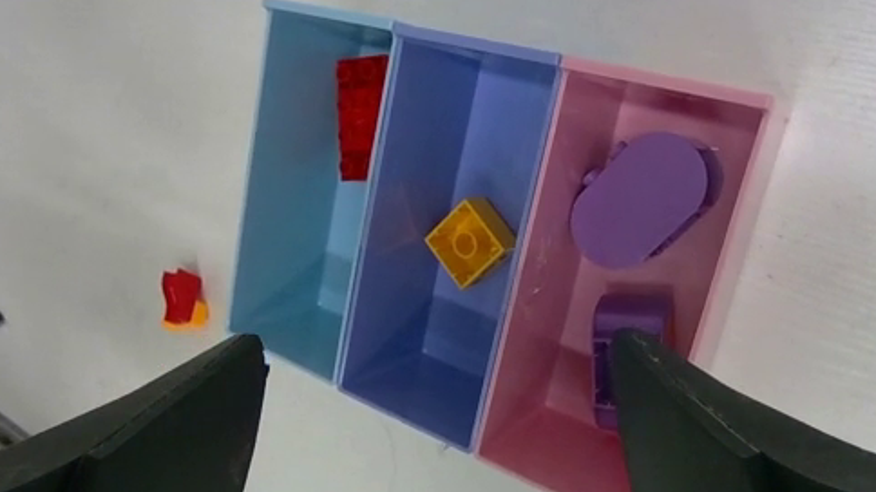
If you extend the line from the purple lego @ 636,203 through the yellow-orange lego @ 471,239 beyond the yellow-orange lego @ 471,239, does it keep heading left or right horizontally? left
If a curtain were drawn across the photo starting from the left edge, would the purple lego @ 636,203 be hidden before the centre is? no
